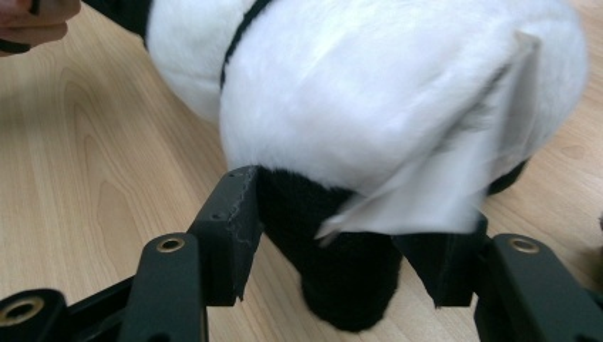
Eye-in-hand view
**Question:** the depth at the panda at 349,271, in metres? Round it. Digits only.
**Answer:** 0.12

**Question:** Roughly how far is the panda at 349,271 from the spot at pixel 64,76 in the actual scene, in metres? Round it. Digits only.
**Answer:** 0.35

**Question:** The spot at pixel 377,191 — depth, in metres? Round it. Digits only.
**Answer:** 0.10

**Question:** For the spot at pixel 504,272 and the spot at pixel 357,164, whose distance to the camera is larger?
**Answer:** spot at pixel 357,164

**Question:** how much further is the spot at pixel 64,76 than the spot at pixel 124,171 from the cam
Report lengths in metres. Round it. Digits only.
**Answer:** 0.08

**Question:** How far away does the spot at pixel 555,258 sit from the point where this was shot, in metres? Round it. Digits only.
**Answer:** 0.06

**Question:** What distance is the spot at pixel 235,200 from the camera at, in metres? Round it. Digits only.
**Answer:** 0.08

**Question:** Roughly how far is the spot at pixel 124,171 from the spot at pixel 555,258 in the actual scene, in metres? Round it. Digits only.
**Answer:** 0.26

